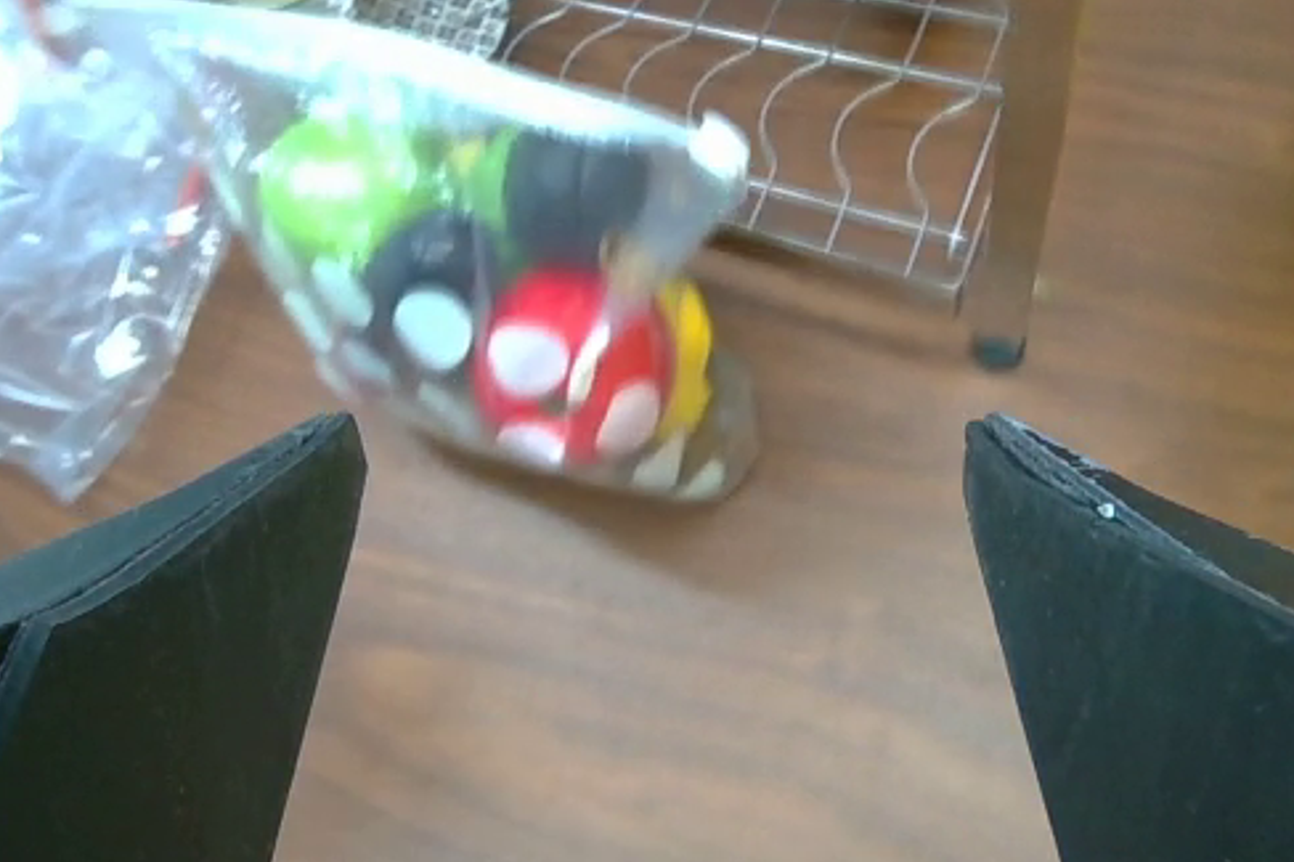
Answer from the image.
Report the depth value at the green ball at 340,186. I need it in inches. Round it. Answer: 15 inches.
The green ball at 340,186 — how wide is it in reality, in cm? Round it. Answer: 5 centimeters.
